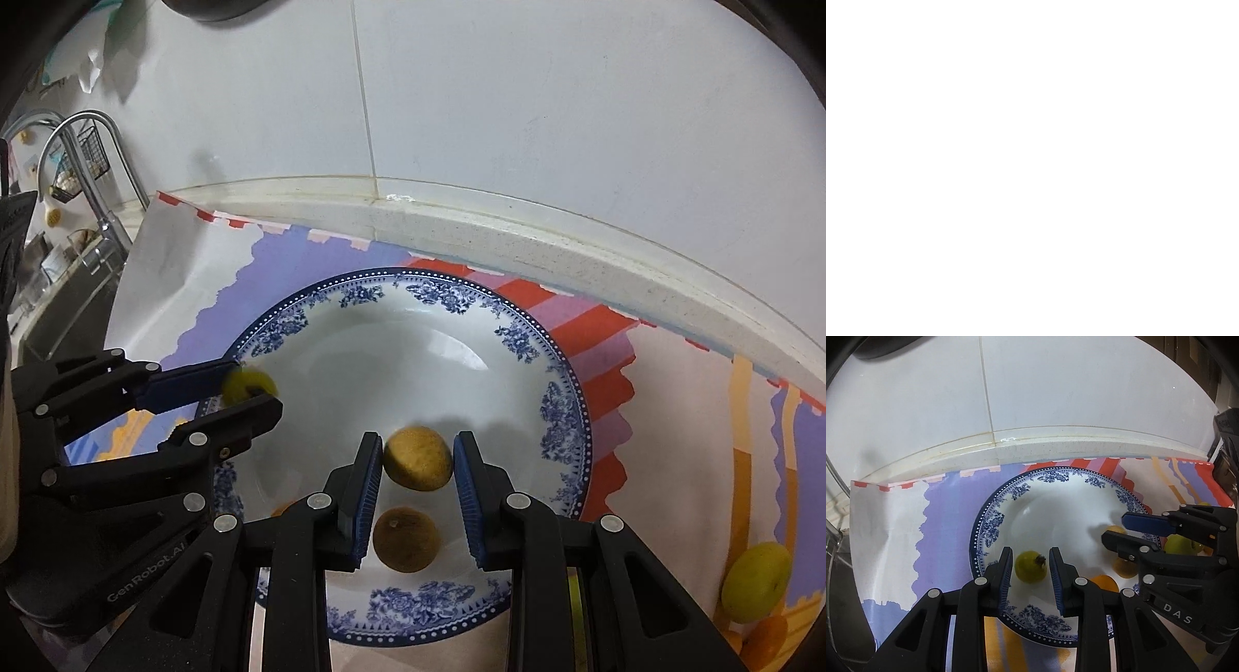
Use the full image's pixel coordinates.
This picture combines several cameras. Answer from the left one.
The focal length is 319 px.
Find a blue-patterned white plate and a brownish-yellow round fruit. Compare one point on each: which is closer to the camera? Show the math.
Blue-patterned white plate: at (563, 413), depth ≈ 14.9 cm
Brownish-yellow round fruit: at (419, 458), depth ≈ 11.1 cm
Comparison: 11.1 < 14.9
Closer to the camera: brownish-yellow round fruit
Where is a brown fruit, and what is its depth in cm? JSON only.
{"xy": [406, 538], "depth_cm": 11.0}
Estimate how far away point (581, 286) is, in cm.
19.4
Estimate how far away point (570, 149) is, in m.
0.141
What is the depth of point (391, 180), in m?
0.213
